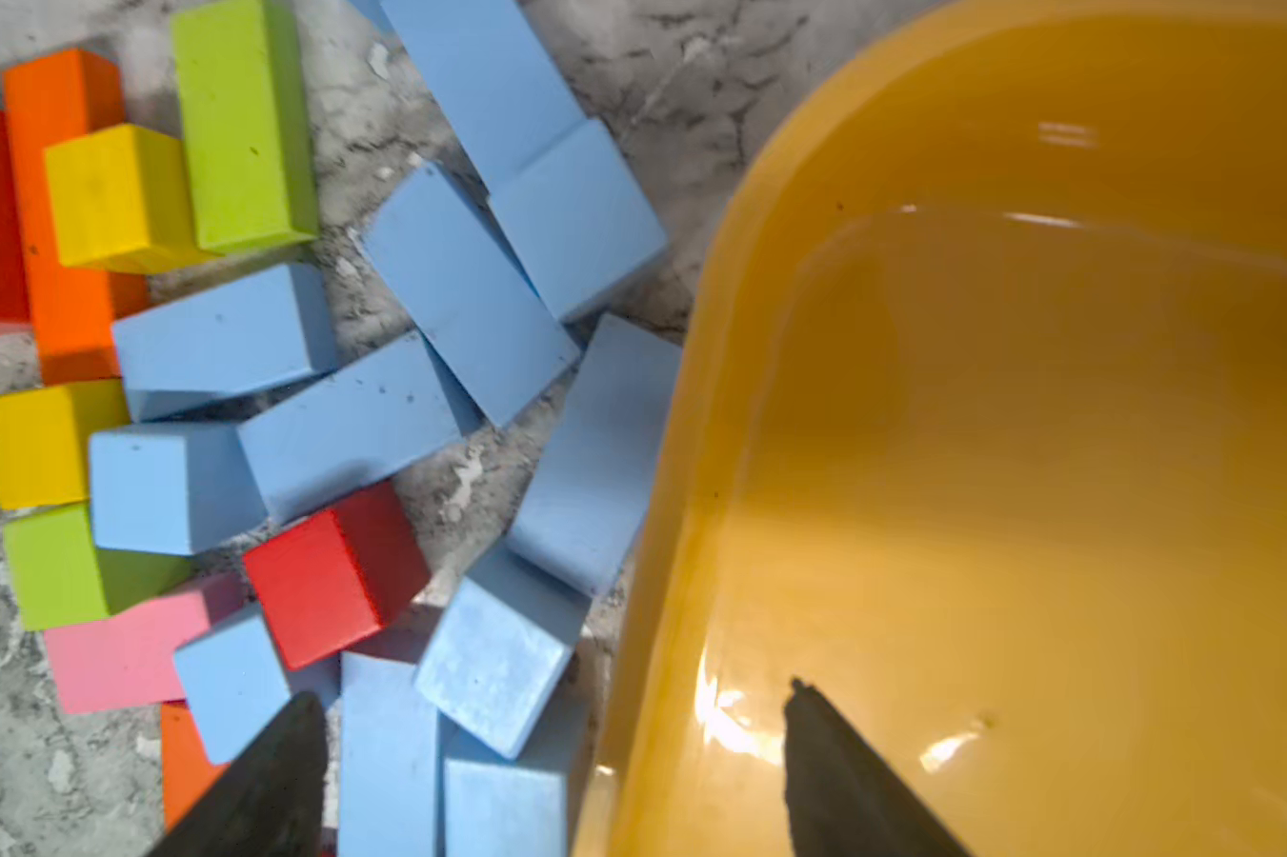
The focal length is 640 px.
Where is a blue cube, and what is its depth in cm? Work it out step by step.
Location: (497, 658)
Edges: (441, 618), (557, 681)
Span in the image = √((557 - 441)² + (681 - 618)²) = 132 px
Actual span ≈ 3.0 cm
Depth = focal length · actual span / span in the image = 640 · 3.0 / 132 = 14.5 cm
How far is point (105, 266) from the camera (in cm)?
17.8
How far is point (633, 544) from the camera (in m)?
0.156
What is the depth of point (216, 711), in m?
0.165
